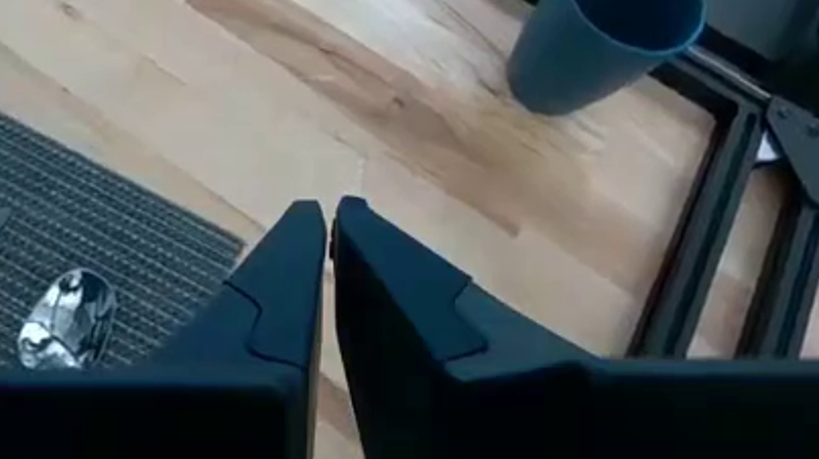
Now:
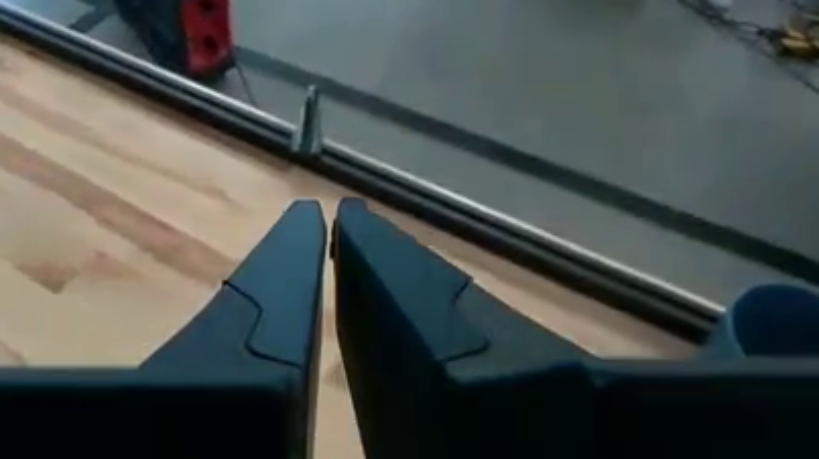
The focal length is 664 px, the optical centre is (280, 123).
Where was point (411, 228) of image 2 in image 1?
out of view
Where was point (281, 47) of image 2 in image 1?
out of view
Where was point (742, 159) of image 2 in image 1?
out of view
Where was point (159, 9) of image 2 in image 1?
out of view
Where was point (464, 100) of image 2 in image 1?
out of view
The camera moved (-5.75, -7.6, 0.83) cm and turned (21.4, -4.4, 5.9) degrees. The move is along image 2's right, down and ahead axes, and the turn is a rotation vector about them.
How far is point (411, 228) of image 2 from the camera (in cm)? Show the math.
In image 1: out of view, so can't triangulate
Depth ≈ 51.8 cm
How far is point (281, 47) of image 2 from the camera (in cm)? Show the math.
In image 1: out of view, so can't triangulate
Depth ≈ 213.4 cm
